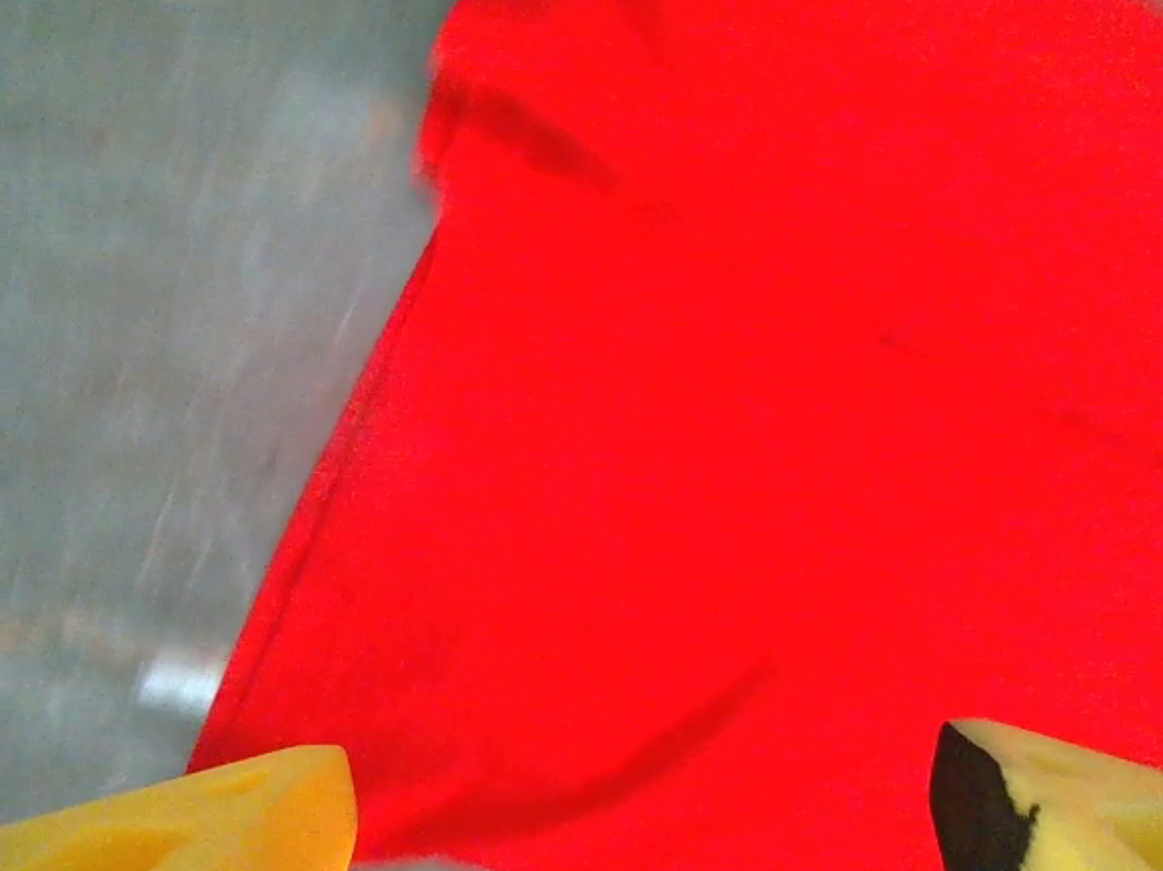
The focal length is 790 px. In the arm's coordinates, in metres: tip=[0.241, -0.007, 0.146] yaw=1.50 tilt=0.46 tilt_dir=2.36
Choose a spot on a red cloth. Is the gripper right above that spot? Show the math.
Red cloth: at (810, 414)
Where the gripper would land: (499, 550)
Error right in the image ~ 0.094 m
Error up in the image ~ 0.035 m
Image right, in the arm's axes = (cos(yaw), sin(yaw)) = (cos(1.50), sin(1.50)) = (0.071, 0.997)
Image up, in the arm's axes = (-sin(yaw), cos(yaw)) = (-0.997, 0.071)
Move = error right * image right + error up * image up = 0.094 * (0.071, 0.997) + 0.035 * (-0.997, 0.071) = (-0.028, 0.096) m
Target = tip + move = (0.241, -0.007) + (-0.028, 0.096) = (0.213, 0.089) m
Length of the move = sqrt((-0.028)**2 + 0.096**2) = 0.100 m
Lined up (within 0.02 m)? 0.100 >= 0.02, so no
